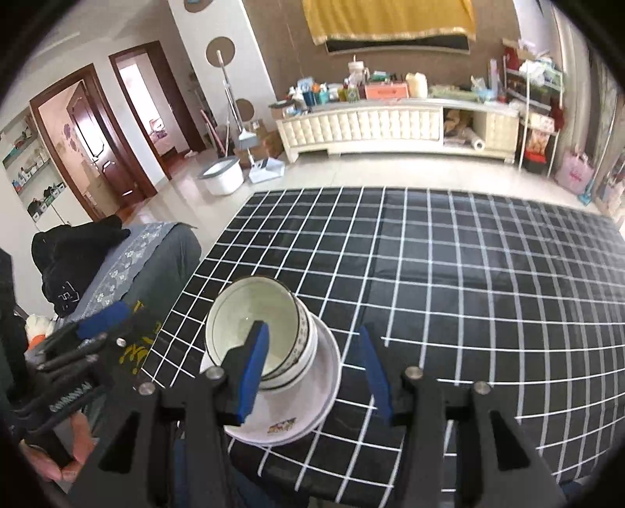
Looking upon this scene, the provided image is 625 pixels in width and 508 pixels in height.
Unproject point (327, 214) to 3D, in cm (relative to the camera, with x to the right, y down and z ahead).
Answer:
(2.9, -10.6, 49.5)

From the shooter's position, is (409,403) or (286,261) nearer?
(409,403)

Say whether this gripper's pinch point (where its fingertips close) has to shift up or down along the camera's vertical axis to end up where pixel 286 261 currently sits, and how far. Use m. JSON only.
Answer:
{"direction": "up", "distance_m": 0.044}

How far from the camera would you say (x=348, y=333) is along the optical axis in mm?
315

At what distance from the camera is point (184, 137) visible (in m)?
3.021

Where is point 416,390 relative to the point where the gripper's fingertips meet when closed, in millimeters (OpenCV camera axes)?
(32, 4, -64)

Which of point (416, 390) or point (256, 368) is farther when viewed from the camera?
point (256, 368)

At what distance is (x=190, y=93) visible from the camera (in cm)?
238.2

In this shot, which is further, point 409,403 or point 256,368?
point 256,368

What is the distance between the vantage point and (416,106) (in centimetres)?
114.2

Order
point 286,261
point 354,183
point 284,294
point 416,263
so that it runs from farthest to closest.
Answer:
1. point 354,183
2. point 286,261
3. point 416,263
4. point 284,294

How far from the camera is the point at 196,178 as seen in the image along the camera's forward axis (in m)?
2.212

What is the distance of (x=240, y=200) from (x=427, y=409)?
5.498 feet

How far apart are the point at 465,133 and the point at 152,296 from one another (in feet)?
6.562

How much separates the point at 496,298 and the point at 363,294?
21.3 cm

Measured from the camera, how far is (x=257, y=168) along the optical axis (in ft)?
5.392

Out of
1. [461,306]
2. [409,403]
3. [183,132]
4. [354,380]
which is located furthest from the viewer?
[183,132]

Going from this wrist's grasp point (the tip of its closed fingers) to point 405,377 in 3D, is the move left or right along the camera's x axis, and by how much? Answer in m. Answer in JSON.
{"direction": "right", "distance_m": 0.031}

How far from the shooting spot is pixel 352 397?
0.838 ft

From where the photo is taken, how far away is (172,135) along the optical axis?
120.37 inches

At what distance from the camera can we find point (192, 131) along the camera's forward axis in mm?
2808

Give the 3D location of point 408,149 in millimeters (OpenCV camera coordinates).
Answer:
(646, -790, 1410)

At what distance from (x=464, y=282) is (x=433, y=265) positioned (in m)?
0.059

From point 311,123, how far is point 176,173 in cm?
224.4

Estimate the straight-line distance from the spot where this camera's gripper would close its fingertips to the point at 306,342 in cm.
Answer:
8.8

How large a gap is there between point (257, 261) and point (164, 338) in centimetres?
24.4

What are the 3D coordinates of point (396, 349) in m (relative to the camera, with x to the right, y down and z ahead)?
(0.106, 0.109, 0.282)
